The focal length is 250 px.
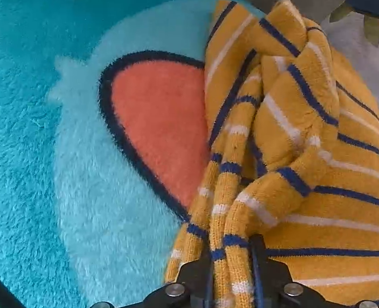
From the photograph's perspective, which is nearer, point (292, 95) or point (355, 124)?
point (292, 95)

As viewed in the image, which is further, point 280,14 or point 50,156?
point 280,14

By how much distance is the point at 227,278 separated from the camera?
3.31 inches

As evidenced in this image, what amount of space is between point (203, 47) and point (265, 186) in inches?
5.34

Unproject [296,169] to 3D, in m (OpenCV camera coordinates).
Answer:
(0.048, 0.006, 0.103)

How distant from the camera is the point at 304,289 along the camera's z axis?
6.6 centimetres

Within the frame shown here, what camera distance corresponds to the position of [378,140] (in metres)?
0.159

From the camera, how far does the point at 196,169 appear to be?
144 millimetres

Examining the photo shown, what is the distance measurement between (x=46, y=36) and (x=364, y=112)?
242mm

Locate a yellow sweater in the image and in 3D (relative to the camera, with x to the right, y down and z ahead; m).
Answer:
(337, 214), at (0.087, 0.035, 0.122)

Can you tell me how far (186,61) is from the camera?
173 millimetres

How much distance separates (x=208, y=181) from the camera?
0.131 m

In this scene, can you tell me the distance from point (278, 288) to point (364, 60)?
358 millimetres

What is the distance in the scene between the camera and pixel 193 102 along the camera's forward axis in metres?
0.162

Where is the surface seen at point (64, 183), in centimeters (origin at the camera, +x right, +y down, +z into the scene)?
(-6.1, 1.2, 10.7)

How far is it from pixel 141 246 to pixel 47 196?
0.052m

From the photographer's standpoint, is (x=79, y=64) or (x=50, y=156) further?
(x=79, y=64)

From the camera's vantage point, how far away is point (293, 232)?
0.113 meters

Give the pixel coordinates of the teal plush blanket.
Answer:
[19, 150]
